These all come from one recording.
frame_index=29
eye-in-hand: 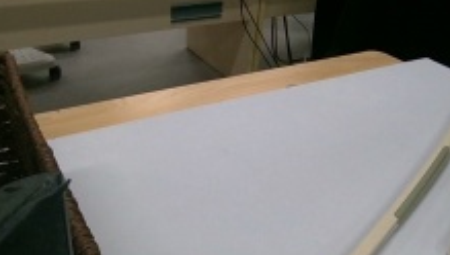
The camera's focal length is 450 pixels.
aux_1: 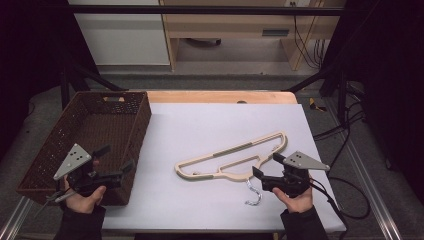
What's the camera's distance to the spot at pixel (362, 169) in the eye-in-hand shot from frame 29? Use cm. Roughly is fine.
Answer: The depth is 45 centimetres.
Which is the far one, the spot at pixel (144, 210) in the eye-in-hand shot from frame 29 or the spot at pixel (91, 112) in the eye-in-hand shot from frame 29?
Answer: The spot at pixel (91, 112) in the eye-in-hand shot from frame 29 is farther.
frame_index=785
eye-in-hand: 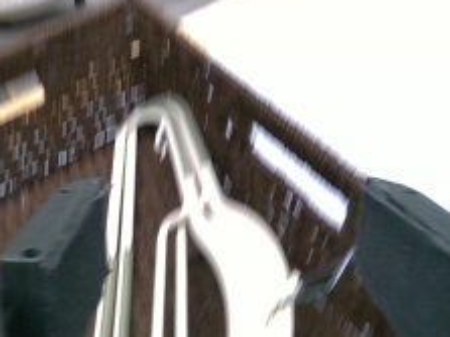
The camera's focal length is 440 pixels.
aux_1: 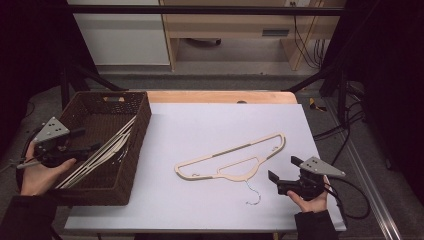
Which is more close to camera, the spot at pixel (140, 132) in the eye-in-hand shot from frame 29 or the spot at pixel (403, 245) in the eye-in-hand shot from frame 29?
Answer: The spot at pixel (403, 245) in the eye-in-hand shot from frame 29 is closer.
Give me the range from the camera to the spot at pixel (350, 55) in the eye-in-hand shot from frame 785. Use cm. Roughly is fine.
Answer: That's 44 centimetres.
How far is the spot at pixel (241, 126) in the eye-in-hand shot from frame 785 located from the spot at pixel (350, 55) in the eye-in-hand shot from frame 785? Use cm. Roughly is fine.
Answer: Estimated: 22 centimetres.
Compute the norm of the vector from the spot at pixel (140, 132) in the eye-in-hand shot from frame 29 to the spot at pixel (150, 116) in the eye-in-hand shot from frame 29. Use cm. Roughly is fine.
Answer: Straight line: 7 centimetres.
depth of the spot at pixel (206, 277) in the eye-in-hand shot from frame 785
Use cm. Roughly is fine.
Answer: The spot at pixel (206, 277) in the eye-in-hand shot from frame 785 sits about 29 centimetres away.
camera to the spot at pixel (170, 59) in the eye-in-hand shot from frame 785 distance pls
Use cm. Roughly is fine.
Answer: I'd say 31 centimetres.
